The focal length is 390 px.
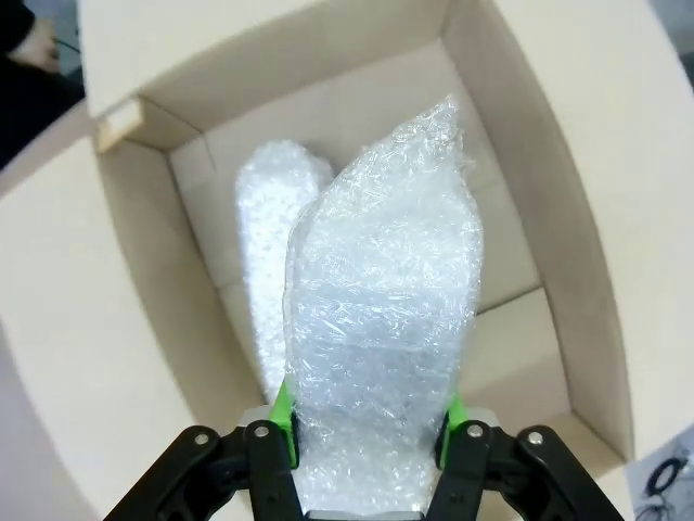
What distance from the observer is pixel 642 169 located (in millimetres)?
181

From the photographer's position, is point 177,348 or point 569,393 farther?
point 569,393

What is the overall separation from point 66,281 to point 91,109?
107 mm

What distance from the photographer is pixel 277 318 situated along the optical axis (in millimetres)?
219

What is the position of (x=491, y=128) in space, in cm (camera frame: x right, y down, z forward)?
(10.9, -10.7, 27.3)

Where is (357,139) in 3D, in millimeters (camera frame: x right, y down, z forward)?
(7, -99, 290)

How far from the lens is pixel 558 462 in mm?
82

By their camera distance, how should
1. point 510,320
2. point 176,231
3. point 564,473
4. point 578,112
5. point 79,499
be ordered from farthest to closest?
point 79,499
point 510,320
point 176,231
point 578,112
point 564,473

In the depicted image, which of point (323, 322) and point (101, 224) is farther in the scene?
point (101, 224)

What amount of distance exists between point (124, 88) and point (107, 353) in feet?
0.52

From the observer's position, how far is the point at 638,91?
176mm

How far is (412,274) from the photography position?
0.322 ft

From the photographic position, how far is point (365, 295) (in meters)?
0.10

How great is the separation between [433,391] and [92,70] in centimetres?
25.9

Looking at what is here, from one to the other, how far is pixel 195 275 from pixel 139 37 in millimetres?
174

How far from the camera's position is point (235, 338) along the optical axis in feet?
1.00

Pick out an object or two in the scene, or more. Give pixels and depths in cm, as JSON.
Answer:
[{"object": "wrapped clock", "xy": [380, 316], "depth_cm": 10.2}, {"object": "open cardboard box", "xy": [541, 163], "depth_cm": 22.3}]

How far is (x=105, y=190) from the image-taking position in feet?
0.65
